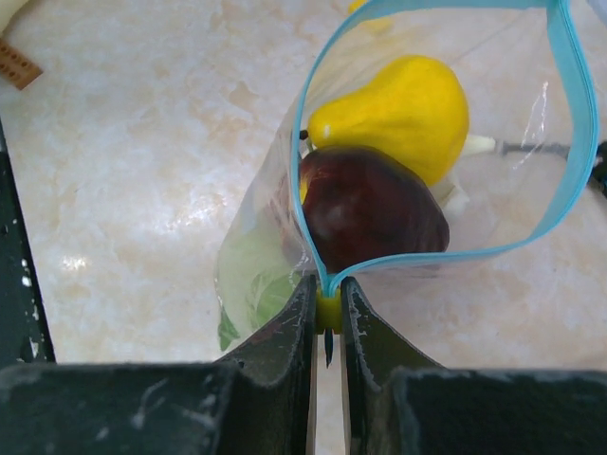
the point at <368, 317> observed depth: 0.10 m
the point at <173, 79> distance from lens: 0.47 m
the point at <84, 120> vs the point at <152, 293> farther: the point at <84, 120>
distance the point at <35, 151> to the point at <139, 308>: 0.21 m
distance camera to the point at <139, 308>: 0.39 m
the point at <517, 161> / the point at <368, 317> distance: 0.40 m
